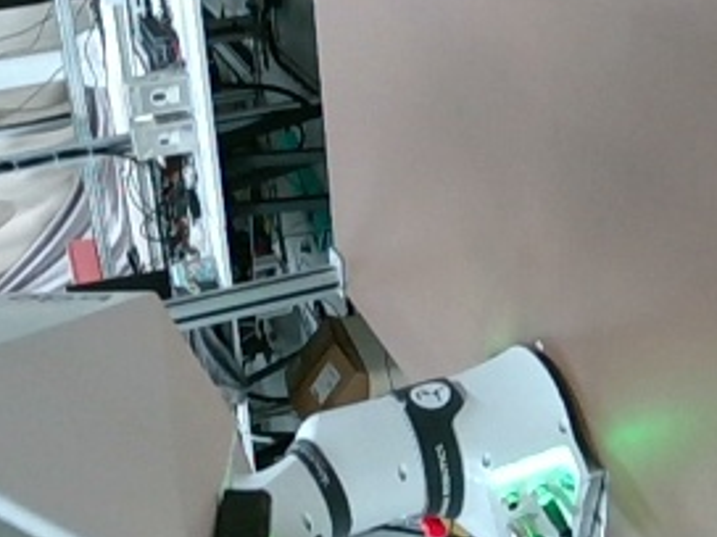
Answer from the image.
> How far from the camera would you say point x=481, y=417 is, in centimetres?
95.4
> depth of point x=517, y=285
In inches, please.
40.6
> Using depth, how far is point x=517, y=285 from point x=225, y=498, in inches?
35.0
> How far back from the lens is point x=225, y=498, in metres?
0.159
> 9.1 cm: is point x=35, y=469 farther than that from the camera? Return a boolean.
True
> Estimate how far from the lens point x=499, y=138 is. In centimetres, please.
99.2
